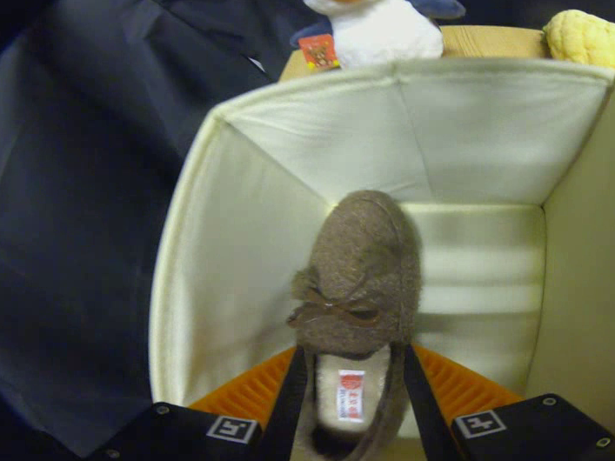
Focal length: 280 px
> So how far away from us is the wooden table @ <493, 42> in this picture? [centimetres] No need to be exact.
24
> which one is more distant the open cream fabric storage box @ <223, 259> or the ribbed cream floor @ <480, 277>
ribbed cream floor
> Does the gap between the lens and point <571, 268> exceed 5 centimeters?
Yep.
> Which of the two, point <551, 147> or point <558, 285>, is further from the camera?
point <558, 285>
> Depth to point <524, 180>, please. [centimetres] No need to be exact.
14
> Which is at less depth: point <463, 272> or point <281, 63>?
point <463, 272>
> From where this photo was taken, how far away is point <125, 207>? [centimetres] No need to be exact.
48
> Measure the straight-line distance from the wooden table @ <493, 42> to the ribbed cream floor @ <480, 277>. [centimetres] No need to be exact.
37
